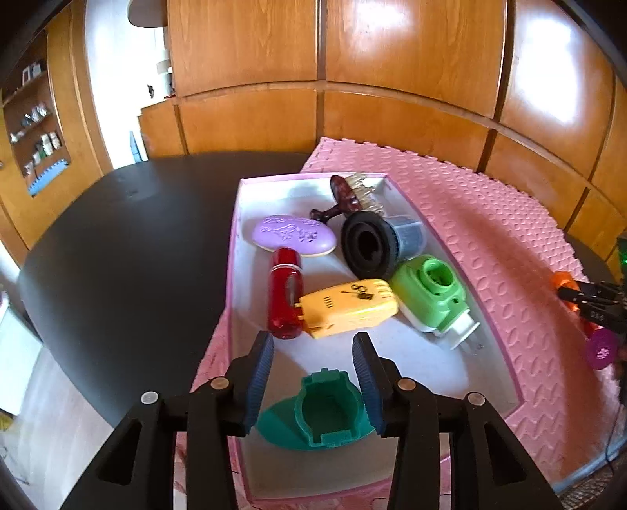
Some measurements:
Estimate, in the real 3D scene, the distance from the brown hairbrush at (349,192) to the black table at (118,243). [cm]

35.2 centimetres

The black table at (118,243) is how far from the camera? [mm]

289 millimetres

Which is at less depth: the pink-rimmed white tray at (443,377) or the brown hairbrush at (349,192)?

The pink-rimmed white tray

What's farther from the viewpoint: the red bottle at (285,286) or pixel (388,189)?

Pixel (388,189)

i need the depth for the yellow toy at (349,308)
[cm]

15.1 centimetres

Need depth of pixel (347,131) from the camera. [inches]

17.7 inches

